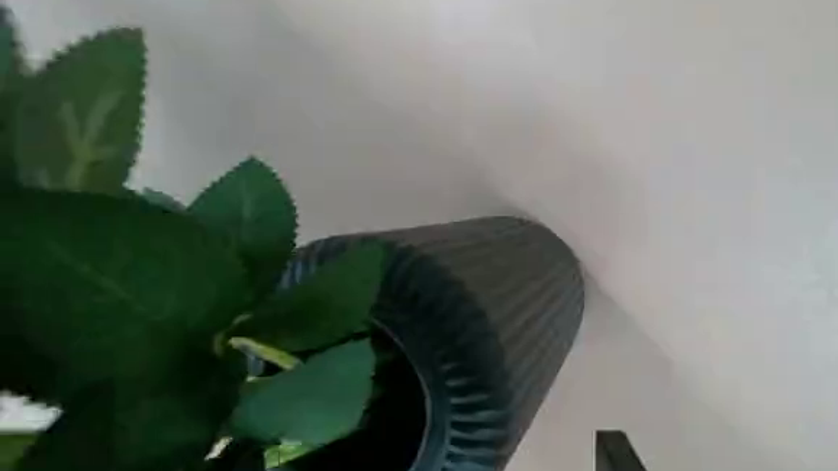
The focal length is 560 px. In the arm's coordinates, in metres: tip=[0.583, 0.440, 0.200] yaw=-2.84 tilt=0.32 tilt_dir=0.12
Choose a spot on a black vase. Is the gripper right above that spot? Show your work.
Black vase: at (479, 312)
Going straight down, the gripper lands at: (467, 401)
Offset right in the image ≈ 0.001 m
Offset up in the image ≈ 0.028 m
Image right, in the arm's axes = (cos(yaw), sin(yaw)) = (cos(-2.84), sin(-2.84)) = (-0.955, -0.297)
Image up, in the arm's axes = (-sin(yaw), cos(yaw)) = (0.297, -0.955)
Move = offset right × image right + offset up × image up = 0.001 × (-0.955, -0.297) + 0.028 × (0.297, -0.955) = (0.007, -0.027) m
Goal = tip + move = (0.583, 0.440) + (0.007, -0.027) = (0.590, 0.413) m
Distance to move = √(0.007² + (-0.027)²) = 0.028 m
Lined up (within 0.02 m)? 0.028 ≥ 0.02, so no
